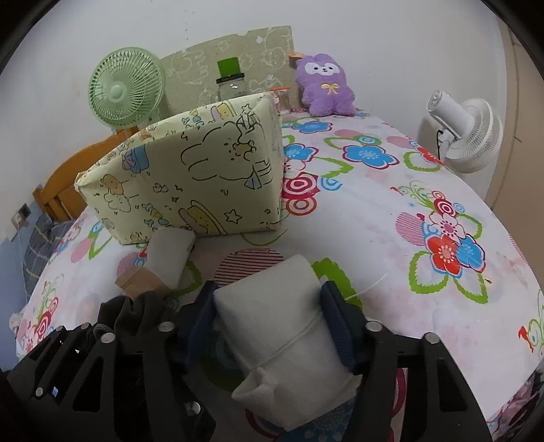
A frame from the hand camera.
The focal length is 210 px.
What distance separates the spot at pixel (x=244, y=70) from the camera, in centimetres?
Approximately 47.1 cm.
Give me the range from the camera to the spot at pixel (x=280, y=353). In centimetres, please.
Its depth is about 8.5 cm.
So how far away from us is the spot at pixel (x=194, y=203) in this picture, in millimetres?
Estimated at 152 mm.
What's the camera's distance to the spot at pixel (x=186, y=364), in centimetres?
Close to 6.0 cm.
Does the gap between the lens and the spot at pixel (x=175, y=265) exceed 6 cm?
Yep
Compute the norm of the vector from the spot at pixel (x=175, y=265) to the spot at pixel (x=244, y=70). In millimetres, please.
Close to 589 mm.
